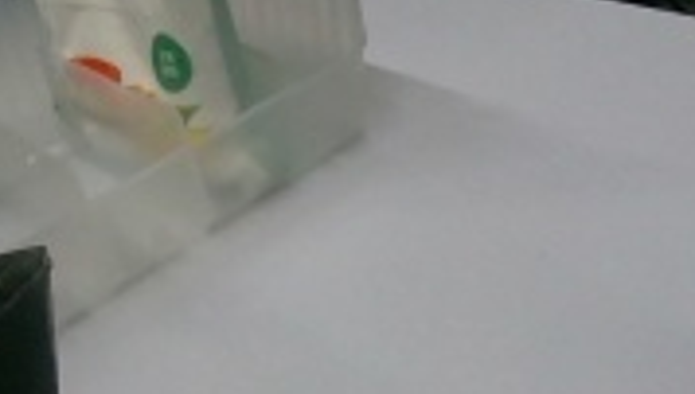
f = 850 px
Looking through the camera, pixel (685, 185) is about 379 millimetres away.
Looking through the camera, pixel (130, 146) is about 396 millimetres away.
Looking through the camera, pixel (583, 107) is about 440 millimetres away.
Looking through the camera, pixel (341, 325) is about 329 millimetres away.
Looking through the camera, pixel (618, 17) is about 519 millimetres away.
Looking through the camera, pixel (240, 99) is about 391 millimetres away.
